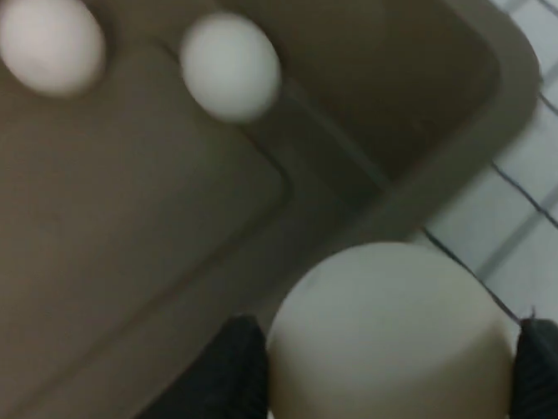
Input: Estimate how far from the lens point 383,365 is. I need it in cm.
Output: 11.3
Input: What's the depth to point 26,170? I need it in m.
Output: 0.322
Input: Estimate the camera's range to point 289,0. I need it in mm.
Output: 318
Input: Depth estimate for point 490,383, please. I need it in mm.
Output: 113
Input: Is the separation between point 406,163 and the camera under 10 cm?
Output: no
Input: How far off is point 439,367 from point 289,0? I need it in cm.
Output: 23.5
